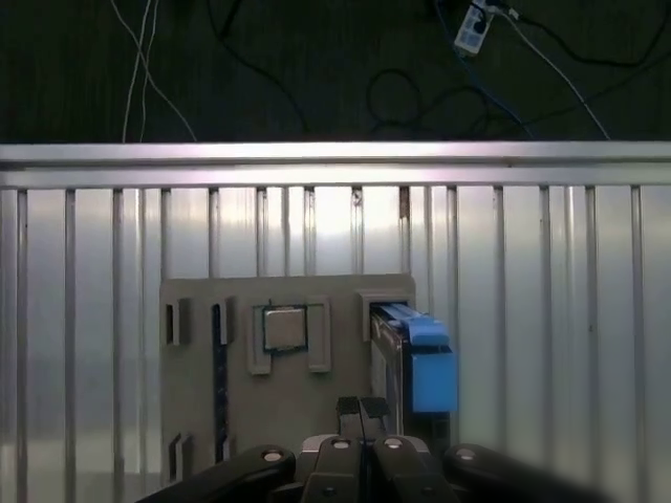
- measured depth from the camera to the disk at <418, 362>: 187 millimeters.
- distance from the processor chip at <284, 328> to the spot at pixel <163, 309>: 93 millimeters.
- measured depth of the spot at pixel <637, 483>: 352 millimeters.
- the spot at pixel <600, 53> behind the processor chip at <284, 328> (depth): 892 millimeters.
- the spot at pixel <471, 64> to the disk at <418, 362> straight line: 1239 millimeters.
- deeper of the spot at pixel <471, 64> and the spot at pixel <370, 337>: The spot at pixel <471, 64>.
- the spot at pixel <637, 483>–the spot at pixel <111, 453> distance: 445 millimeters.
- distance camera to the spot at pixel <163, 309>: 314 millimeters.
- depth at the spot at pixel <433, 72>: 1202 millimeters.
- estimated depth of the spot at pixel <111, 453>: 341 millimeters.
